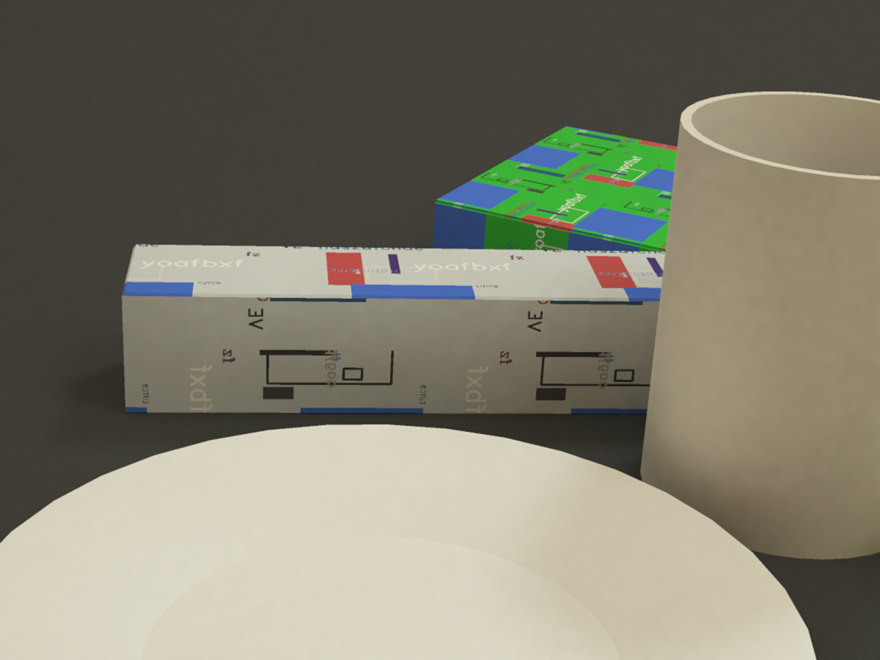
> Say the depth of the point at (853, 568).
Options: 89.6 cm | 43.9 cm
43.9 cm
> Say the depth of the point at (593, 243).
Options: 32.4 cm | 59.7 cm | 110.0 cm
59.7 cm
> Say the depth of the point at (746, 191).
Options: 21.1 cm | 41.2 cm
41.2 cm
> Say the depth of the box at (389, 330).
Options: 24.1 cm | 50.1 cm
50.1 cm
> Say the depth of the point at (133, 457).
Options: 77.5 cm | 47.8 cm | 125.6 cm
47.8 cm
> Say the depth of the point at (471, 383).
Options: 80.2 cm | 51.1 cm
51.1 cm
